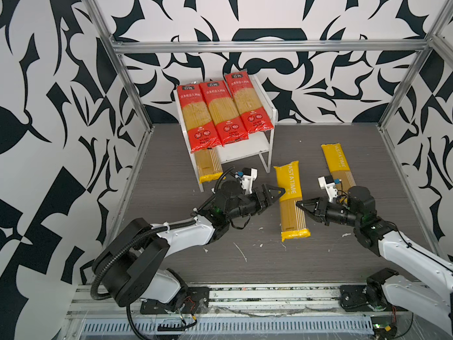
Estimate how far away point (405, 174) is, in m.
1.11
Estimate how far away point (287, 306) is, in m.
0.74
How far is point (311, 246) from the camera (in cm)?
86.2
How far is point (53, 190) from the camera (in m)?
0.67
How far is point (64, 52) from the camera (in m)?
0.74
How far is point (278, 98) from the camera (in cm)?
117.1
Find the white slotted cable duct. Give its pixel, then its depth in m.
(231, 323), 0.721 m
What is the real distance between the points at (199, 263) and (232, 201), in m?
0.33
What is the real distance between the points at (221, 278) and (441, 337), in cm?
65.1
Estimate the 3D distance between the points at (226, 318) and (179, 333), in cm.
13.2
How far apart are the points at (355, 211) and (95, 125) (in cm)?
89.7
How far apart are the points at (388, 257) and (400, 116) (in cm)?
80.3
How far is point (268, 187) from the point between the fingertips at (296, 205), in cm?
12.0
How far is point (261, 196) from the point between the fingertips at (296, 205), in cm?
13.2
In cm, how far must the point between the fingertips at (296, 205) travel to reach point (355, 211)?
18.5
